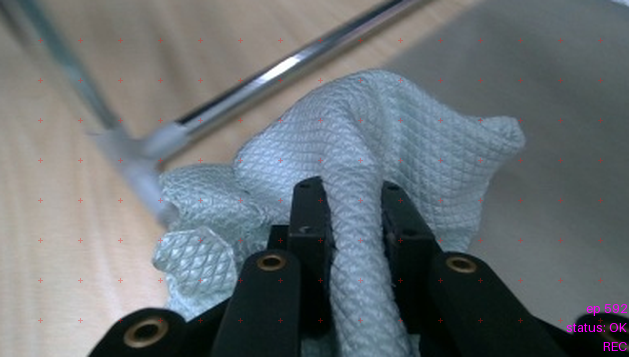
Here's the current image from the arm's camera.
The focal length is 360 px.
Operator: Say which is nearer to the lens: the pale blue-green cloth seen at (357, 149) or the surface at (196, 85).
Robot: pale blue-green cloth seen at (357, 149)
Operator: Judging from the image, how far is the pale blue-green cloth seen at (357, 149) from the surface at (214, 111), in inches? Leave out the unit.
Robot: 3.4
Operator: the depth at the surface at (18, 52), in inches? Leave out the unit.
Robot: 7.1
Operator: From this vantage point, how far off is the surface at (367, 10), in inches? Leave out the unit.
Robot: 7.5
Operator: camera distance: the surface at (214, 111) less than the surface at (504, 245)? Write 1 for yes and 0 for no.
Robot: 0
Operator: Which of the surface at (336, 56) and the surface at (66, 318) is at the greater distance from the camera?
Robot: surface at (336, 56)
